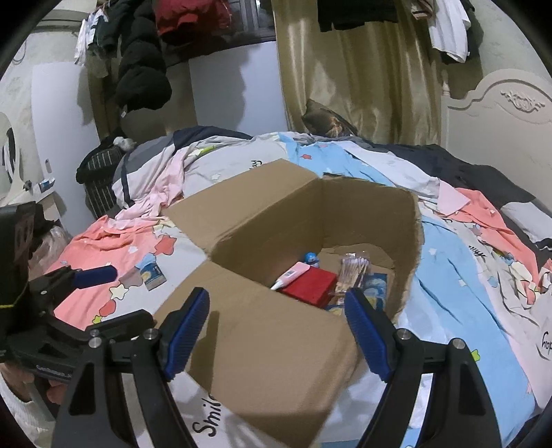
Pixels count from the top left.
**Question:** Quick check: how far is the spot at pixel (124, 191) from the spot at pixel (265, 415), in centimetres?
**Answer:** About 85.7 cm apart.

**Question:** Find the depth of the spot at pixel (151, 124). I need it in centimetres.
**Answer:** I'd say 124.0 cm.

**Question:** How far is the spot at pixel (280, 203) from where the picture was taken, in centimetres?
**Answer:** Its depth is about 27.0 cm.

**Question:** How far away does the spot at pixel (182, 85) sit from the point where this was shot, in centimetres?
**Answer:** The camera is 109.6 cm from the spot at pixel (182, 85).

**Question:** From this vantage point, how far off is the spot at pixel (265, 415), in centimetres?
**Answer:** About 7.1 cm.

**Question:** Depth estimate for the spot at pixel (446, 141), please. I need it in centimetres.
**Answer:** Approximately 103.1 cm.

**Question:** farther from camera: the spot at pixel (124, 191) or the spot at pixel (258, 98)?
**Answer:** The farther one is the spot at pixel (258, 98).

